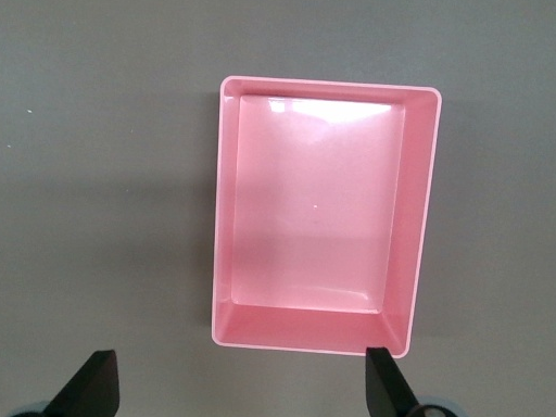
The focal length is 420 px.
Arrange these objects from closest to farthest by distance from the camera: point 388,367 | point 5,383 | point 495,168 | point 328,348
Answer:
1. point 388,367
2. point 328,348
3. point 495,168
4. point 5,383

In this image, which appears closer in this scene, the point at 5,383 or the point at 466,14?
the point at 466,14

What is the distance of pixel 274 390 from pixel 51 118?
19.93 inches

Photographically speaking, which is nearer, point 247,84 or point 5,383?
point 247,84

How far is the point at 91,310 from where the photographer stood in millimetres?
619

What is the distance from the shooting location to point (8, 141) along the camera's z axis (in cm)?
57.3

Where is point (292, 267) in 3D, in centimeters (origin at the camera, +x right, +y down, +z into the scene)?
(2.0, 8.4, 60.0)

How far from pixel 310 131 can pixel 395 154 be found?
0.12 m

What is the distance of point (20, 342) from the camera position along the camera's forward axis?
24.91 inches

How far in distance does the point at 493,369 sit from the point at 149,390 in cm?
51.7

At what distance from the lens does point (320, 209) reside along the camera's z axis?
22.88 inches

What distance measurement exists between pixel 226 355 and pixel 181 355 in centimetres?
6.7

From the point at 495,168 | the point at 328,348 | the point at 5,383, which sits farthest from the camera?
the point at 5,383

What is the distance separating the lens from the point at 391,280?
1.893 feet

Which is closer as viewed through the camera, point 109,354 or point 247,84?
point 109,354

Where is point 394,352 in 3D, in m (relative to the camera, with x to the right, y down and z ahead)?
(0.143, 0.177, 0.519)

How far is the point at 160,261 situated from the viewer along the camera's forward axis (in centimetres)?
60.1

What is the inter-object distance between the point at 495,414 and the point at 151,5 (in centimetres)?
76.1

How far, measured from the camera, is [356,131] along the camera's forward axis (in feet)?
1.83

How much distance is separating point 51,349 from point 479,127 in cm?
69.6

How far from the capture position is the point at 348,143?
1.844ft

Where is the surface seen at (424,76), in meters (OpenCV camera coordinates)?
(0.189, -0.171, 0.544)

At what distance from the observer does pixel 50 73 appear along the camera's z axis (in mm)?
553
